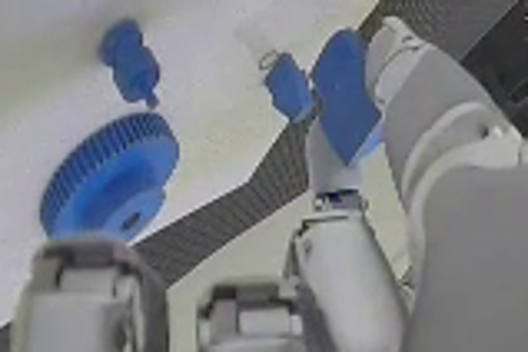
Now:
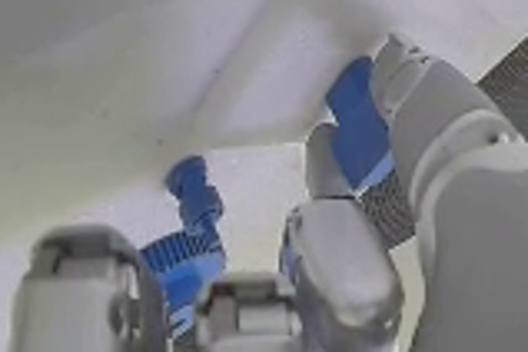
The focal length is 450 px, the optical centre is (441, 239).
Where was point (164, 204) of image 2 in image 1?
[102, 79]
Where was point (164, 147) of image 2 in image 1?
[93, 12]
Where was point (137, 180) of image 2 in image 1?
[71, 56]
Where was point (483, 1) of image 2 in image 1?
out of view
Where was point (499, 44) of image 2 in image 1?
out of view
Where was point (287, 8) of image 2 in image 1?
out of view
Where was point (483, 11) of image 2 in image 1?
out of view
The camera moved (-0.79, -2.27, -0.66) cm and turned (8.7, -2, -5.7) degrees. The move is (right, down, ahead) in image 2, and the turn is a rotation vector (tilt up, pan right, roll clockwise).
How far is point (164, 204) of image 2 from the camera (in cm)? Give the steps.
Match in image 1: (102, 79)
Lens distortion: too large to triangulate
Estimated depth ≈ 12.8 cm
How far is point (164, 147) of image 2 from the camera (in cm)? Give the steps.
Match in image 1: (93, 12)
Lens distortion: too large to triangulate
Estimated depth ≈ 10.6 cm
